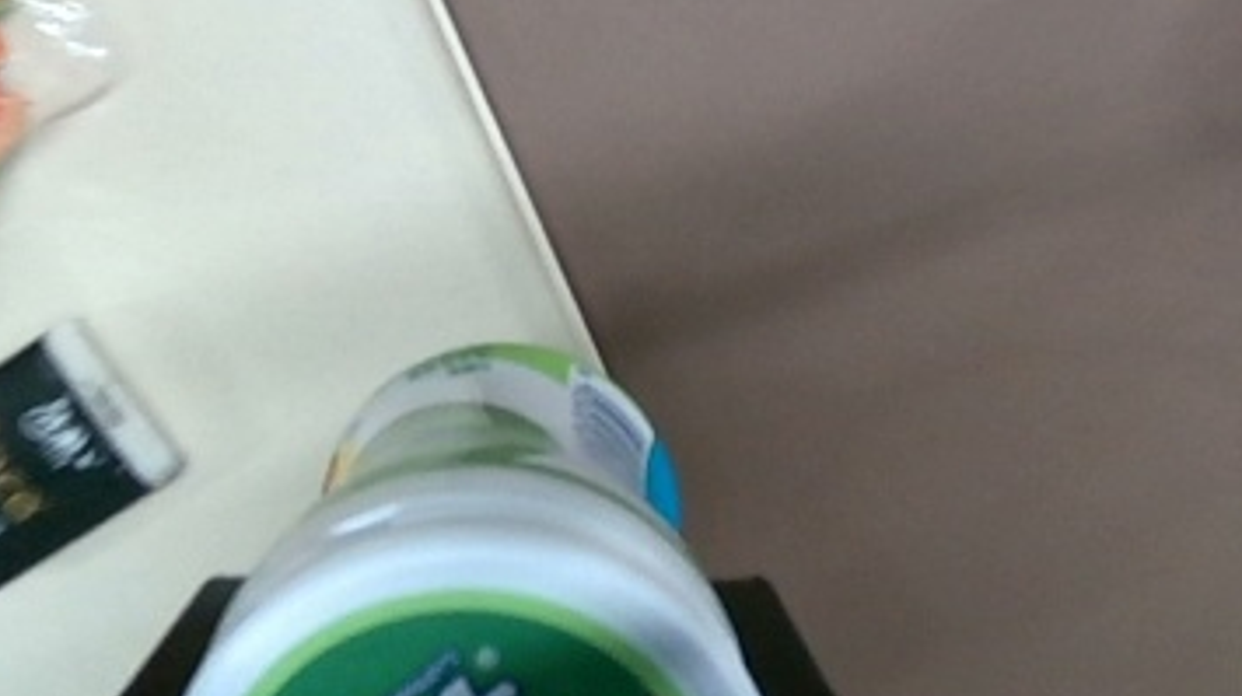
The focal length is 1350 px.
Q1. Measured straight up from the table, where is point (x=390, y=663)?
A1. about 0.274 m

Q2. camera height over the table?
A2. about 0.380 m

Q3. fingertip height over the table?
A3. about 0.237 m

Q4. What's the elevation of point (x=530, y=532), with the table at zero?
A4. about 0.270 m

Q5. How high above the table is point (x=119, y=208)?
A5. about 0.000 m

